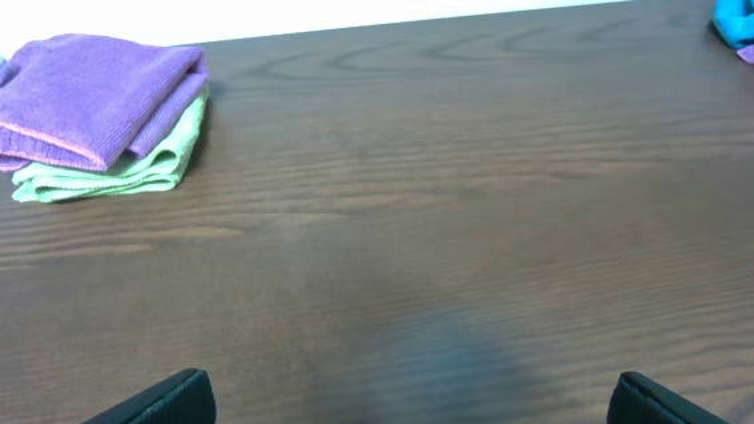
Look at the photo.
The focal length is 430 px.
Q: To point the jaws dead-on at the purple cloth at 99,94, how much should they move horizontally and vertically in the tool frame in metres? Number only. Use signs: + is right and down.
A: (-0.241, -0.028)
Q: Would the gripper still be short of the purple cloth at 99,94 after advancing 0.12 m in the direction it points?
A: Yes.
